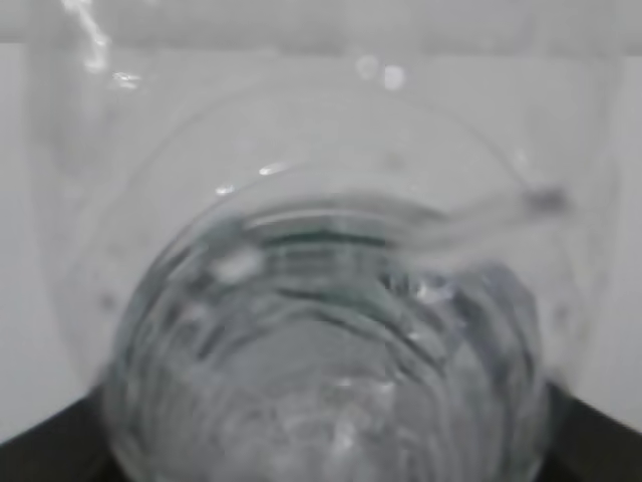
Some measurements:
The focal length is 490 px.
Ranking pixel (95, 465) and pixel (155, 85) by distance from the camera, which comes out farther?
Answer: pixel (155, 85)
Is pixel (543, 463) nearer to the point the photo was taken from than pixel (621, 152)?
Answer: yes
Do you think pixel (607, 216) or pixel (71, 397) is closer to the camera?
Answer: pixel (71, 397)
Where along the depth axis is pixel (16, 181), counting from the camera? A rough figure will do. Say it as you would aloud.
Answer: two hundred seventy-four millimetres
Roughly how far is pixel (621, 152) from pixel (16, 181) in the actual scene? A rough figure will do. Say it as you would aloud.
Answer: three hundred twenty-two millimetres
